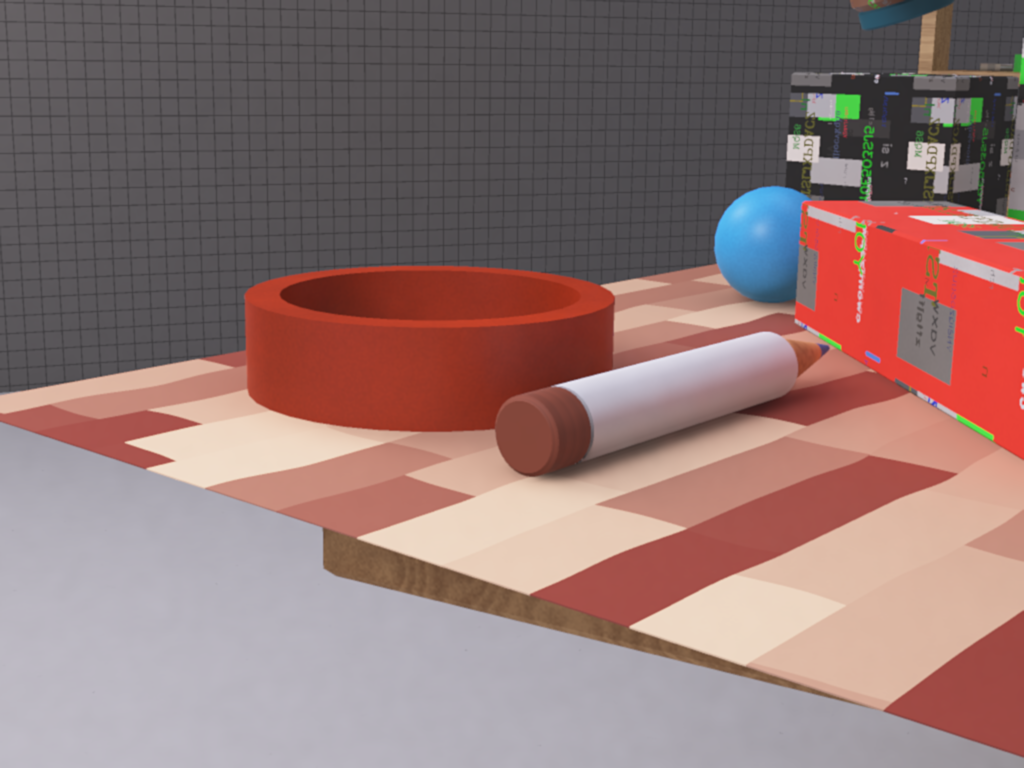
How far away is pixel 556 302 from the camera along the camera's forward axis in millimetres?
388

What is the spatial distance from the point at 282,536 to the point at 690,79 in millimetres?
1756

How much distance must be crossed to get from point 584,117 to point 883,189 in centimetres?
277.7

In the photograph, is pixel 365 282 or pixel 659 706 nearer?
pixel 365 282

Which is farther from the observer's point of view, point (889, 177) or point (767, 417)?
point (889, 177)

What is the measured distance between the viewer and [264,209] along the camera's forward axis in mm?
3081

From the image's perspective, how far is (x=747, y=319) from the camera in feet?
1.55

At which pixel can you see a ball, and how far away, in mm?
(761, 244), 481 mm

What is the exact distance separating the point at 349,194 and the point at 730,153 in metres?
0.95

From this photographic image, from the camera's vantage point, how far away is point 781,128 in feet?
11.57

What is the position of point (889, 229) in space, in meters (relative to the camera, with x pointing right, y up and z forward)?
(0.100, 0.041, 0.386)

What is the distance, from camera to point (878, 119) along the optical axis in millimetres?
590

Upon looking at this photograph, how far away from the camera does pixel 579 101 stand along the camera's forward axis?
10.847 feet

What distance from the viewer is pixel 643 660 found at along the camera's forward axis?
5.616ft

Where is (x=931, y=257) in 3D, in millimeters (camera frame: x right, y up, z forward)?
(103, 31, 357)

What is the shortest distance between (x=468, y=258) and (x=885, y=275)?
2915 millimetres

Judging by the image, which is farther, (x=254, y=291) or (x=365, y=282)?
(x=365, y=282)

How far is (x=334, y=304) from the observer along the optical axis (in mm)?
395
